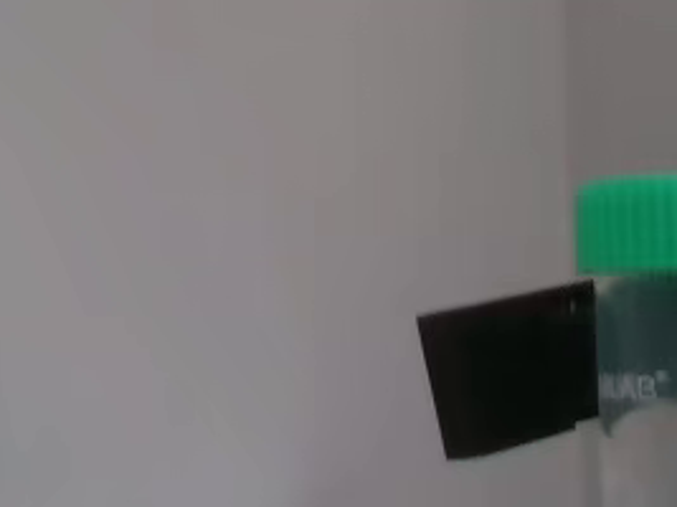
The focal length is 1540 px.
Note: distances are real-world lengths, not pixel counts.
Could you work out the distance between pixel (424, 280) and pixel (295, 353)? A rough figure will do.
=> About 6 inches.
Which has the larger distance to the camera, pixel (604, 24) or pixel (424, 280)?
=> Pixel (604, 24) is more distant.
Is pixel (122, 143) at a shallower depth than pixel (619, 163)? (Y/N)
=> Y.
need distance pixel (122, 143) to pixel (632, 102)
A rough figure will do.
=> My estimate is 20 inches.
